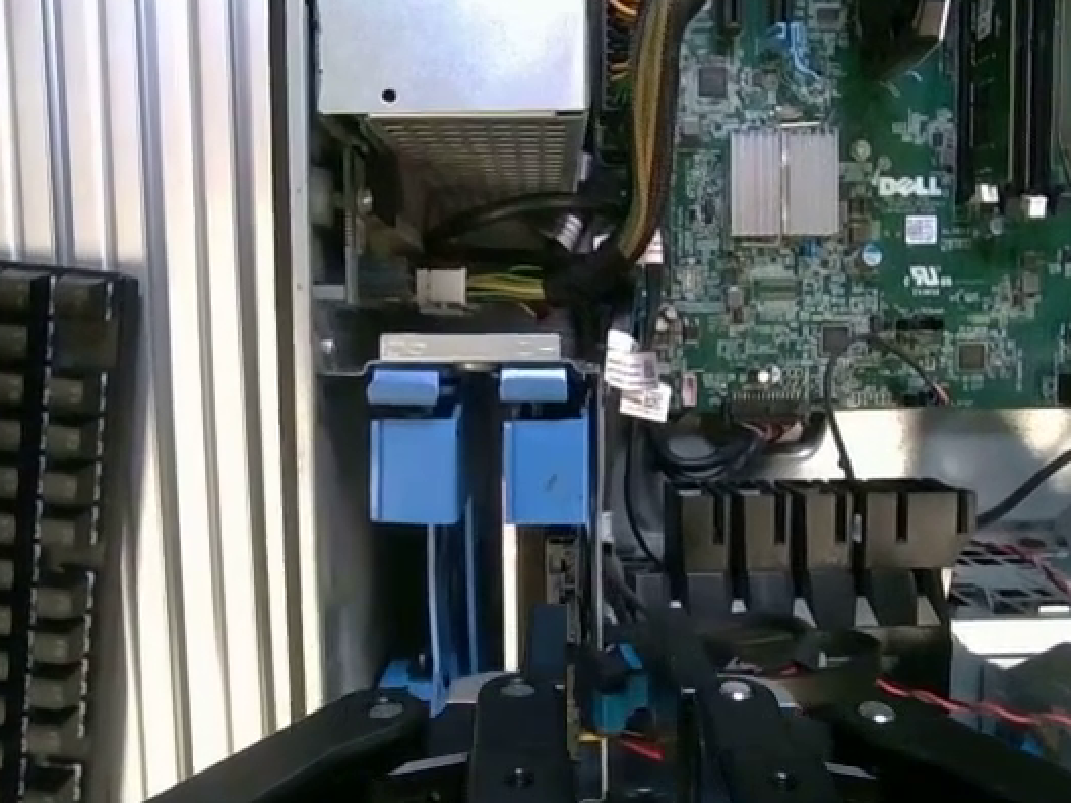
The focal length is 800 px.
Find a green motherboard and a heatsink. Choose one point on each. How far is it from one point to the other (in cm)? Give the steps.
Green motherboard: pixel (1067, 305), depth ≈ 33.5 cm
Heatsink: pixel (783, 171), depth ≈ 32.4 cm
Gap across the image ≈ 13.5 cm
Depth gap = 33.5 - 32.4 = 1.1 cm
Straight-line distance = sqrt(gap across the image^2 + depth gap^2) = sqrt(13.5^2 + 1.1^2) = 13.5 cm
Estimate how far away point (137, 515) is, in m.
0.357
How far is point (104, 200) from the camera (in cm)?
35.0
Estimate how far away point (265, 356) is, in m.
0.355
